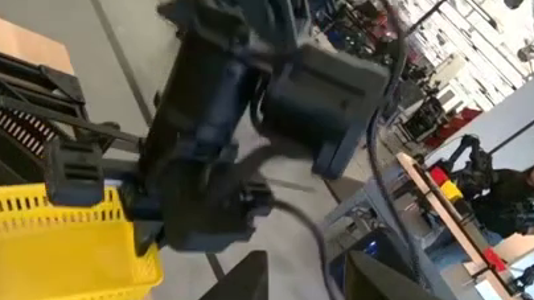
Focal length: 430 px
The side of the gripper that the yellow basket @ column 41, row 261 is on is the left.
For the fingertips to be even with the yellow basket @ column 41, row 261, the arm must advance 10.6 inches.
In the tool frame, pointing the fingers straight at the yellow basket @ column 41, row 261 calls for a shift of 8.7 inches to the left and 5.5 inches down.
